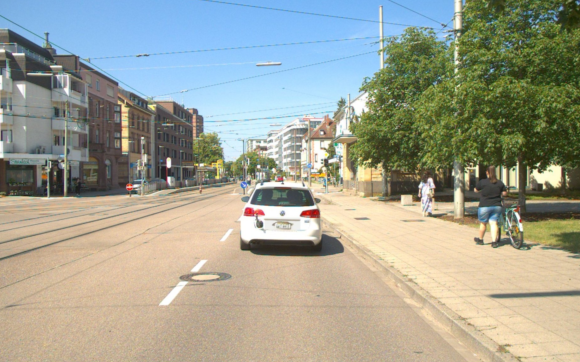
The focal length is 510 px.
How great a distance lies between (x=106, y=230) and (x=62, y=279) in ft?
27.2

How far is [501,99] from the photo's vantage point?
15736mm

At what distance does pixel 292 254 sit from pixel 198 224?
764 centimetres

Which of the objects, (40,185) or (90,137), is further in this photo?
(90,137)

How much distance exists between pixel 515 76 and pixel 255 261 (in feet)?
43.4

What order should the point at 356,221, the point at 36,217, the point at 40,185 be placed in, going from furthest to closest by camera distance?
the point at 40,185 → the point at 36,217 → the point at 356,221

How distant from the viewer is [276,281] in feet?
24.9

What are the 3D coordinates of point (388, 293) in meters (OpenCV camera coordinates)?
(1.34, 1.46, 6.93)

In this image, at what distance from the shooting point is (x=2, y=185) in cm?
4659

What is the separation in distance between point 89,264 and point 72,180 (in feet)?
169

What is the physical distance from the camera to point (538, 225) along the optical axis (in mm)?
13547

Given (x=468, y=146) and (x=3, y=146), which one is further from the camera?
(x=3, y=146)

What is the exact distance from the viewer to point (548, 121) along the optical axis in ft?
56.2

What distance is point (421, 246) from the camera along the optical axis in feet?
34.5

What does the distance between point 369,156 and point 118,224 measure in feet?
50.2

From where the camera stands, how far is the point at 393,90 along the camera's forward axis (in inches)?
1181

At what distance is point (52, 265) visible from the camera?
31.1 feet

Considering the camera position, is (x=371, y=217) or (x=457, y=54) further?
(x=371, y=217)

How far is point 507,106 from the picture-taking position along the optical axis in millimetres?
16144

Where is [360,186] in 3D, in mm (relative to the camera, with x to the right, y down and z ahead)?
(5184, 370, 37282)

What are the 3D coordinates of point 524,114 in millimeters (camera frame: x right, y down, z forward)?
(8043, -2163, 17421)

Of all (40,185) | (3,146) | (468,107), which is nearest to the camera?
(468,107)

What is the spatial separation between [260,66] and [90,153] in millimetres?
30620
